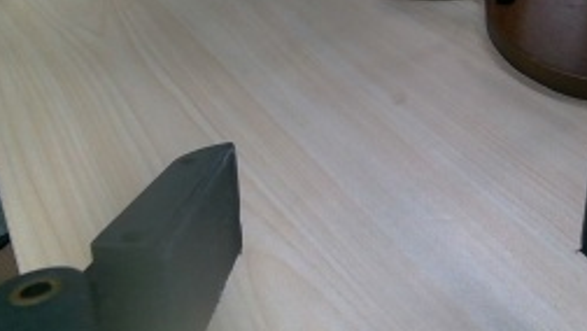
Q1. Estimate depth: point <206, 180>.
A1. Looking through the camera, point <206, 180> is about 8.9 cm away.

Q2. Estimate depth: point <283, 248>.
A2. Looking through the camera, point <283, 248> is about 17.2 cm away.

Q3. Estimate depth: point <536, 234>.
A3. Looking through the camera, point <536, 234> is about 14.6 cm away.

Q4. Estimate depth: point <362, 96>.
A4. Looking through the camera, point <362, 96> is about 20.6 cm away.

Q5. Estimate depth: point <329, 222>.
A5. Looking through the camera, point <329, 222> is about 17.3 cm away.

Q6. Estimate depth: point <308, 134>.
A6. Looking through the camera, point <308, 134> is about 20.1 cm away.

